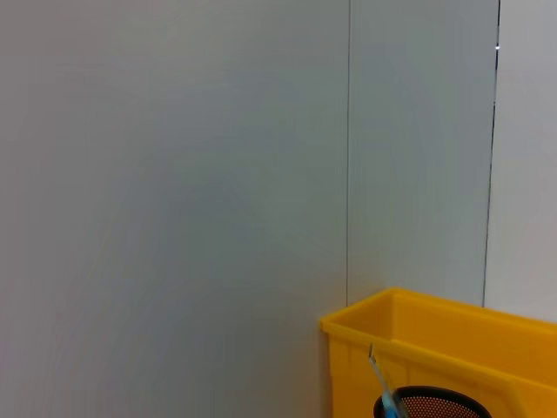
How much further from the lens than pixel (197, 351) is pixel (383, 139)? (Unit: m) Number only.
=> 0.173
How much further from the lens than pixel (203, 401) is pixel (323, 188)? (Unit: m) Number only.
=> 0.090
How much further from the lens than pixel (366, 119) is pixel (468, 225)? (Unit: m) Number only.
=> 0.244
